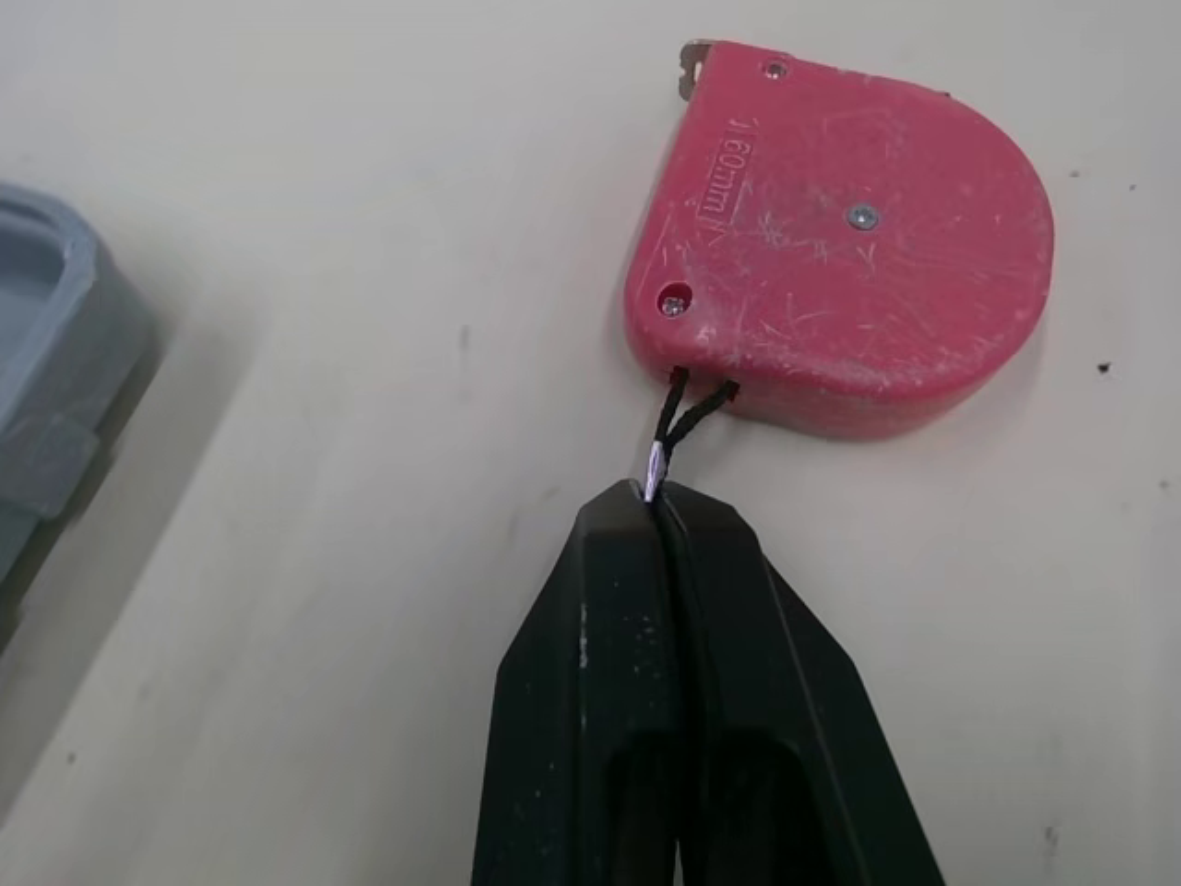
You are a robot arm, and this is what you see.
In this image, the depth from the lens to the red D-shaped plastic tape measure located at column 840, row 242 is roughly 10 centimetres.
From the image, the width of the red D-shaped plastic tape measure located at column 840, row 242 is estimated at 6 centimetres.
